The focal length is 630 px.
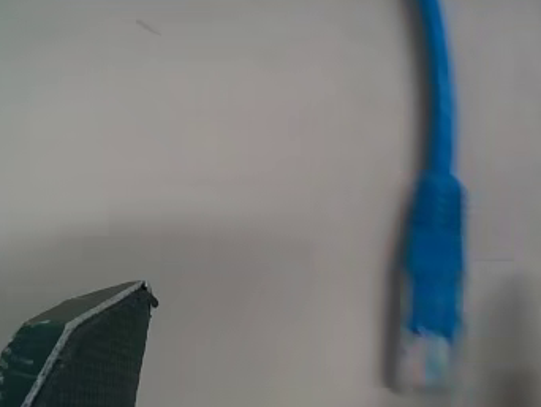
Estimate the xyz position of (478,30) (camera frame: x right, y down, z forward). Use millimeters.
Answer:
(41, -34, 124)

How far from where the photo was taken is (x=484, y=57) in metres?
0.123

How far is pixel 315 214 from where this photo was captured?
0.117 metres

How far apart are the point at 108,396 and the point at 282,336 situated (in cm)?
3.7

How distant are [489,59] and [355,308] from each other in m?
0.056

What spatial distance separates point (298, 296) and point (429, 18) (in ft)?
0.196

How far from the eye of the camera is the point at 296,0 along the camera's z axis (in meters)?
0.132

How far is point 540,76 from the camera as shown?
0.120m

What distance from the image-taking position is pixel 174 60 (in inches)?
5.15

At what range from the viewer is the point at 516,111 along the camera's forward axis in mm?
118

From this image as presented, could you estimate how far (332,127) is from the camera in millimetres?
123

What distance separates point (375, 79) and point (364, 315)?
47 millimetres

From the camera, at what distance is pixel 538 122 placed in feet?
0.385

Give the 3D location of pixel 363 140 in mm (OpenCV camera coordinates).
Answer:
(18, -12, 121)

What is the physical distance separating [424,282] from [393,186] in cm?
2.1

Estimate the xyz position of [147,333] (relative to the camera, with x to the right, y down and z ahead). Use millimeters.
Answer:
(-21, 23, 108)

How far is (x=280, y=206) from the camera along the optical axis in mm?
119
